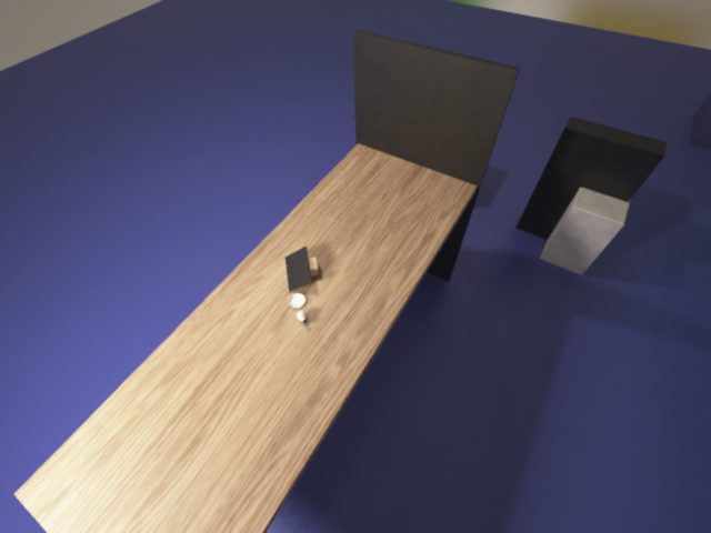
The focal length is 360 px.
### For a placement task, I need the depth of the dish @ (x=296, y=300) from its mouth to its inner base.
about 6mm

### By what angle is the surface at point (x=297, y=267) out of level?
about 27 degrees

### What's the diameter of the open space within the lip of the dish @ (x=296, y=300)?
about 48mm

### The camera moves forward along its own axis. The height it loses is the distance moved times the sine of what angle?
about 54 degrees

